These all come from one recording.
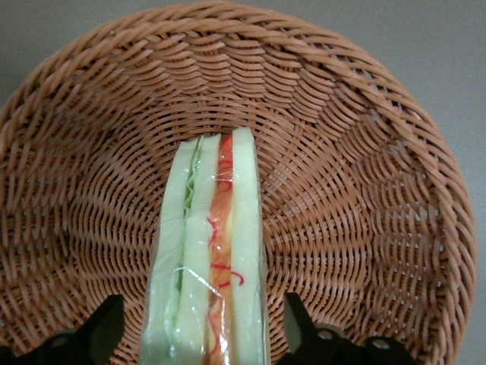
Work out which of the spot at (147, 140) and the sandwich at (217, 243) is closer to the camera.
The sandwich at (217, 243).
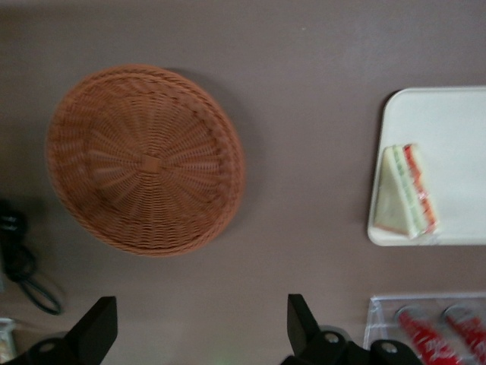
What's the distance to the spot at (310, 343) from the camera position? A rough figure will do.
Approximately 106 millimeters.
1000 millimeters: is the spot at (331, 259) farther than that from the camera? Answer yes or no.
No.
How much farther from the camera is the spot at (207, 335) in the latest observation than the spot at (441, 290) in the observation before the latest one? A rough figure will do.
461 millimeters.
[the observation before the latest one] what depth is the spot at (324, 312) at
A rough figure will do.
Approximately 210 millimeters.
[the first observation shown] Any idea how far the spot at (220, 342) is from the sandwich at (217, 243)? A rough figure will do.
Approximately 40 millimeters.
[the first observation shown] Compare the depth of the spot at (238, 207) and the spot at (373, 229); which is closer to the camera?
The spot at (238, 207).
